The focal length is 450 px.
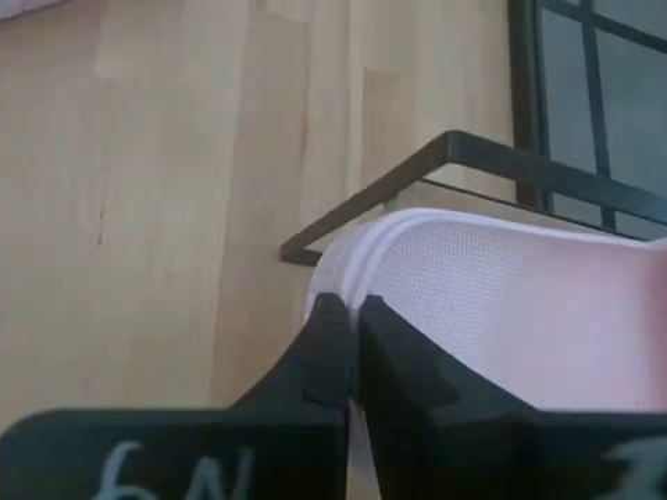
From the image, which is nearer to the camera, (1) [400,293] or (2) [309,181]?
(1) [400,293]

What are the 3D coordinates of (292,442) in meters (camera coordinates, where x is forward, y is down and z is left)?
(0.036, 0.015, 0.003)

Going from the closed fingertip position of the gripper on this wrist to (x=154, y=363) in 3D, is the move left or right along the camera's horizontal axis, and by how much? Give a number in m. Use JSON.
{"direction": "left", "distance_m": 0.106}

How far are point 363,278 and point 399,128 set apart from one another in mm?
272

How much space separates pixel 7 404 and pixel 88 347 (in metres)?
0.047

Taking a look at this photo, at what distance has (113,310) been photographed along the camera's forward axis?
0.827 ft

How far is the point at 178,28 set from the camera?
29.9cm

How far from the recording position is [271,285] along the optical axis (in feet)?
0.963

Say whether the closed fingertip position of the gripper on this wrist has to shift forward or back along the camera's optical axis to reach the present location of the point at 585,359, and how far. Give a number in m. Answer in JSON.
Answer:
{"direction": "forward", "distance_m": 0.059}

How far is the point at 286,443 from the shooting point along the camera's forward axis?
3.6cm

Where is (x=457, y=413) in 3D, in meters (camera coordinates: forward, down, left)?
(0.060, 0.021, -0.016)

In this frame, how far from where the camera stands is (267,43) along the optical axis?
1.064 feet

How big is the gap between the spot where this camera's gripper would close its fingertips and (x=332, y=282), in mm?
11

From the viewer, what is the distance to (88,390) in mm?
240

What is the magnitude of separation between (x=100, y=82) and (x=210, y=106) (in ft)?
0.227

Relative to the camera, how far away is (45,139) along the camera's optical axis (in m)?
0.253

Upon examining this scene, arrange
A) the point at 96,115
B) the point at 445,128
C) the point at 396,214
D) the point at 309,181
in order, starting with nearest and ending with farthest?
1. the point at 396,214
2. the point at 96,115
3. the point at 309,181
4. the point at 445,128

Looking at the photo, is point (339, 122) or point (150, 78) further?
point (339, 122)

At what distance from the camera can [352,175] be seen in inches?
13.12

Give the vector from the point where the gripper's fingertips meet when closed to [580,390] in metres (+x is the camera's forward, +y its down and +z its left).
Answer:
(0.057, 0.032, -0.085)

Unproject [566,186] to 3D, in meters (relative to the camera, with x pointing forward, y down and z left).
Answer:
(0.157, -0.021, -0.078)

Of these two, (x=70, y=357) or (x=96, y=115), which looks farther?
(x=96, y=115)

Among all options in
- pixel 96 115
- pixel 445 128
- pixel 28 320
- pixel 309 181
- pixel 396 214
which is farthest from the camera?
pixel 445 128

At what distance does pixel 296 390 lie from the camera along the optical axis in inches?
2.49

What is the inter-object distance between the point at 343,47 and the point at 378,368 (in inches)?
12.95

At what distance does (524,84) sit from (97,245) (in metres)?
0.370

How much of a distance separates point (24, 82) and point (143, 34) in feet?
0.265
